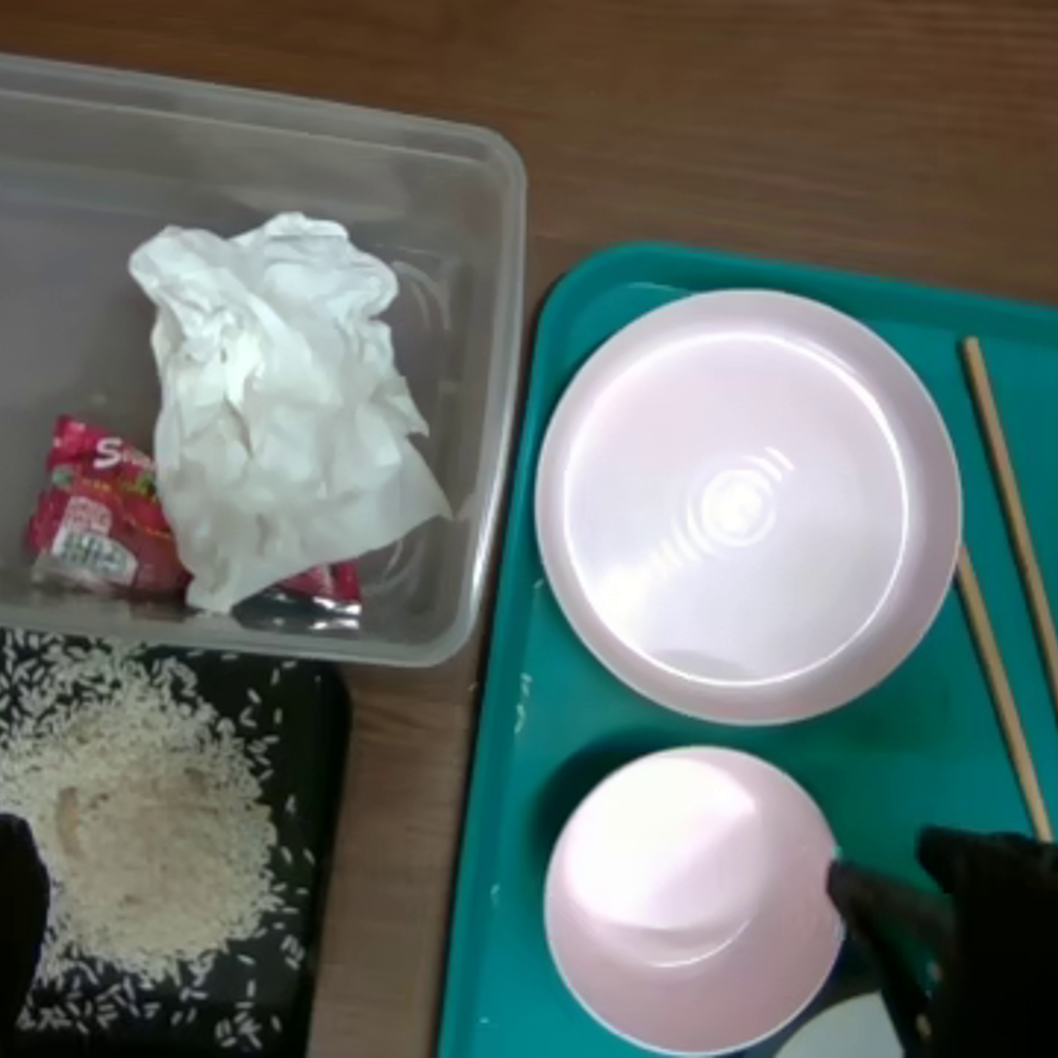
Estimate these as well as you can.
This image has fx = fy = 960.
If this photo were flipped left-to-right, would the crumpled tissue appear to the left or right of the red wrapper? left
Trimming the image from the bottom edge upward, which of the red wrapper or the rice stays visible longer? the red wrapper
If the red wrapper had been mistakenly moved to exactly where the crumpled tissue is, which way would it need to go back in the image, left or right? left
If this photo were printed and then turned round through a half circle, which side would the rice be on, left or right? right
